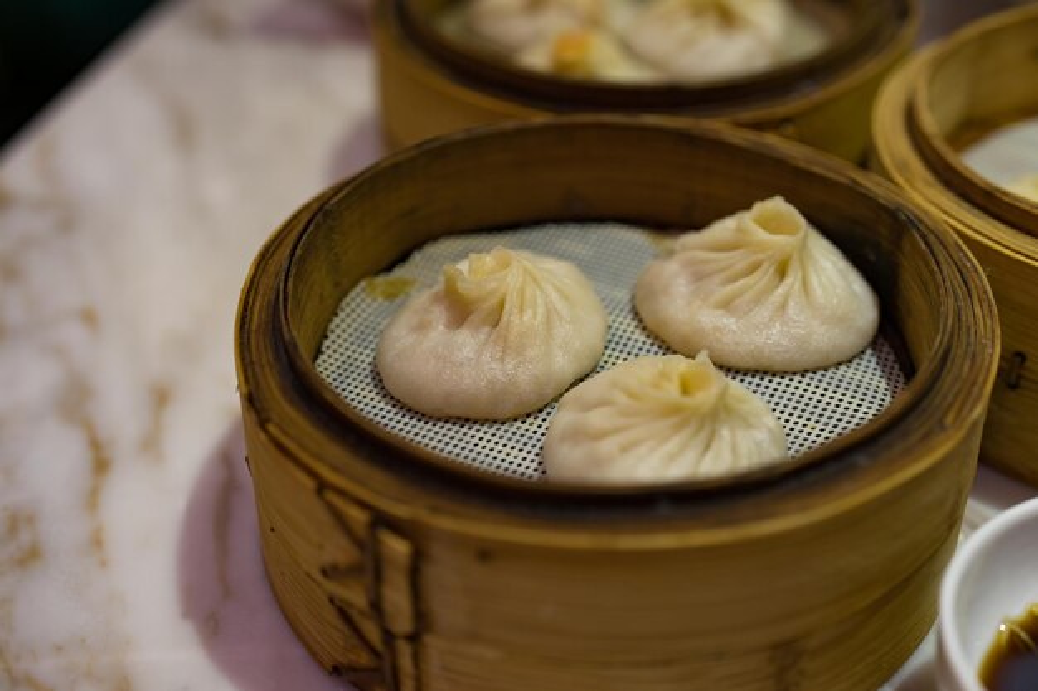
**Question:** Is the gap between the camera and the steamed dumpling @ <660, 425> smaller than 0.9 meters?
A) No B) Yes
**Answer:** B

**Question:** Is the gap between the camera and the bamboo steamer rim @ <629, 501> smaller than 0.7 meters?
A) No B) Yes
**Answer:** B

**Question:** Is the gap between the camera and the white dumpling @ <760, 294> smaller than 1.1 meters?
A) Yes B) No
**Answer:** A

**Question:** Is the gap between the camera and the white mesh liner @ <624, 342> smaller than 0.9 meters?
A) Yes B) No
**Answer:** A

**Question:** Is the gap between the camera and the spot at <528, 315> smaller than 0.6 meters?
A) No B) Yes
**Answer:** B

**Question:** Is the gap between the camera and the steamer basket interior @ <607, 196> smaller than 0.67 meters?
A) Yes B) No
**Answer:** A

